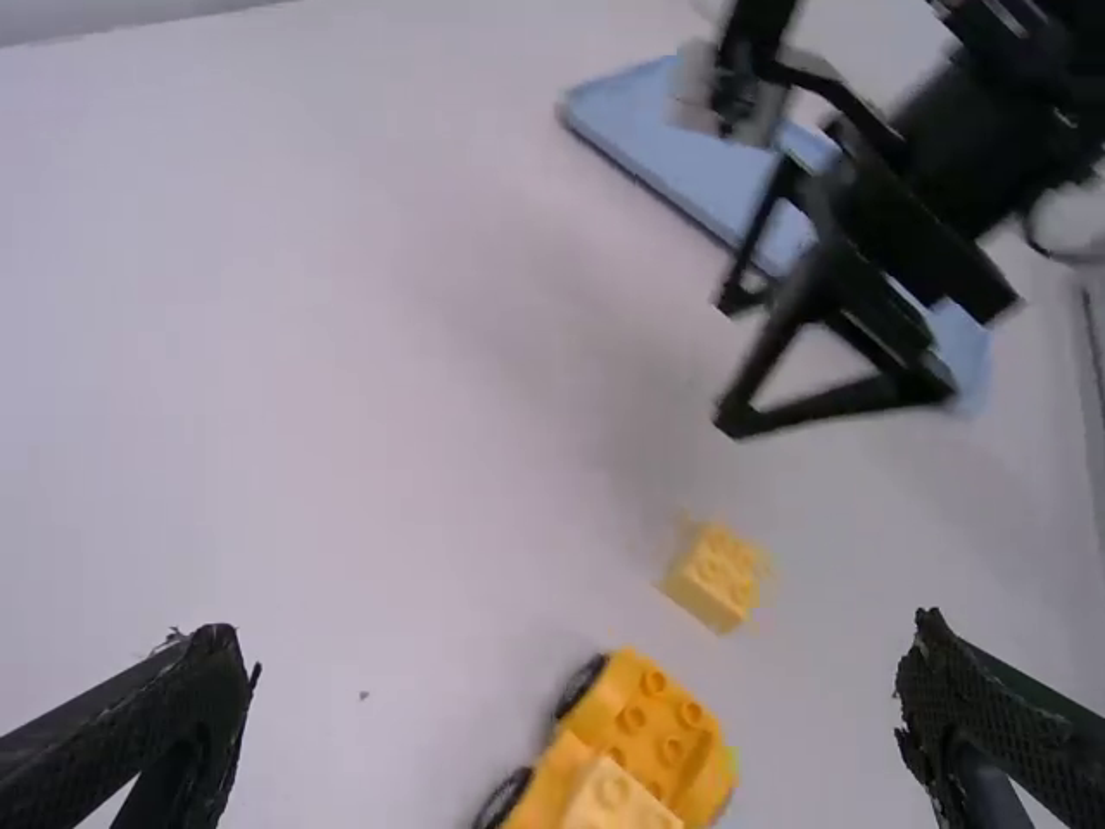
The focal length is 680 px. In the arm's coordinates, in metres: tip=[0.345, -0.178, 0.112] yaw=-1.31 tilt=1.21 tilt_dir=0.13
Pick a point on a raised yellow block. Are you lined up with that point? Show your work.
Raised yellow block: at (613, 800)
Spot straight below the gripper: below the image
Gap right in the image: about 0.053 m
Gap up in the image: about 0.011 m
Image right, in the arm's axes = (cos(yaw), sin(yaw)) = (cos(-1.31), sin(-1.31)) = (0.258, -0.966)
Image up, in the arm's axes = (-sin(yaw), cos(yaw)) = (0.966, 0.258)
Move = gap right * image right + gap up * image up = 0.053 * (0.258, -0.966) + 0.011 * (0.966, 0.258) = (0.024, -0.048) m
Goal = tip + move = (0.345, -0.178) + (0.024, -0.048) = (0.369, -0.226) m
Length of the move = sqrt(0.024^2 + (-0.048)^2) = 0.054 m
Lined up (within 0.02 m)? 0.054 >= 0.02, so no
